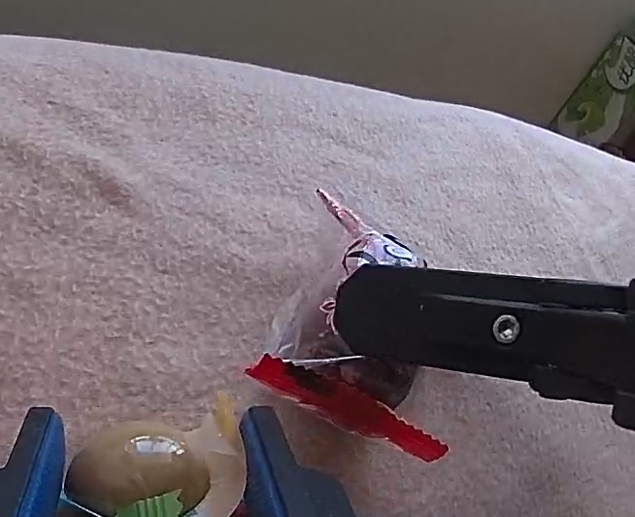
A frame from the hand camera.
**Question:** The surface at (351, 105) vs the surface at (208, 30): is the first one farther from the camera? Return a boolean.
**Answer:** False

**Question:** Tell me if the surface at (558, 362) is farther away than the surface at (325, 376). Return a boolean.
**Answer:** False

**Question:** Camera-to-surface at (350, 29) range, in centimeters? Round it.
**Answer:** 72 cm.

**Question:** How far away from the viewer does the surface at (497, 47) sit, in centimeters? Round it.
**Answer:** 82 cm.

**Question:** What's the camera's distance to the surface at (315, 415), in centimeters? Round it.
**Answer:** 15 cm.

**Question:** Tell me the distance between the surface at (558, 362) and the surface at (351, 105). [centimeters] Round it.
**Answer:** 19 cm.

